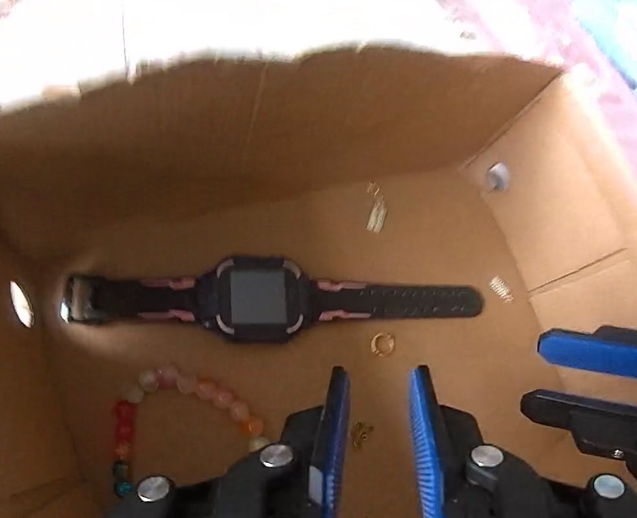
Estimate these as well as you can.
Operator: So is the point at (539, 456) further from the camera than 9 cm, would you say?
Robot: Yep
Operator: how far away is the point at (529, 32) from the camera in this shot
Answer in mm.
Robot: 352 mm
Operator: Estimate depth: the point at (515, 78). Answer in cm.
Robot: 17.6 cm
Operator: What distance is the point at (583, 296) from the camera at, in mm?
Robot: 204 mm
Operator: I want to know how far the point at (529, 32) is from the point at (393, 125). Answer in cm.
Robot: 31.9 cm
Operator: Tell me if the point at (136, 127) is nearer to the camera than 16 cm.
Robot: Yep
